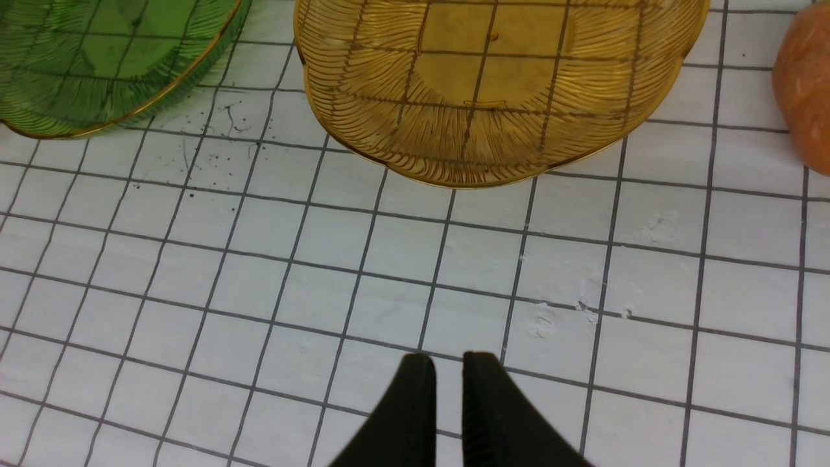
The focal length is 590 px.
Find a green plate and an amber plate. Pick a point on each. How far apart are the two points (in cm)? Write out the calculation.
Green plate: at (105, 59), depth: about 46.8 cm
Amber plate: at (474, 91), depth: about 38.7 cm
Offset across the image: about 28.9 cm
Depth offset = 46.8 - 38.7 = 8.1 cm
Straight-line distance = sqrt(offset across the image^2 + depth offset^2) = sqrt(28.9^2 + 8.1^2) = 30.0 cm
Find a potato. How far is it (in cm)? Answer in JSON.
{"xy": [802, 62], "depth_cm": 29.4}
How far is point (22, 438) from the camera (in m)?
0.38
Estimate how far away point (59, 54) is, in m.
0.48
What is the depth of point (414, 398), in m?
0.09
